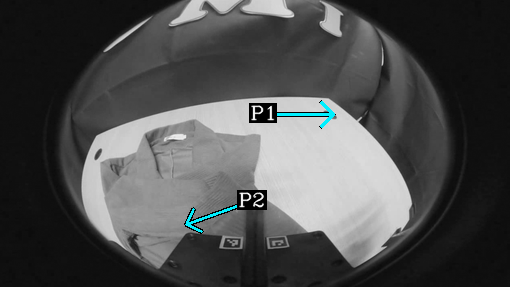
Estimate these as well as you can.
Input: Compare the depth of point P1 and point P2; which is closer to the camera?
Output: Point P2.
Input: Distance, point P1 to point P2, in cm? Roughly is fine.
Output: Approx. 57 cm.
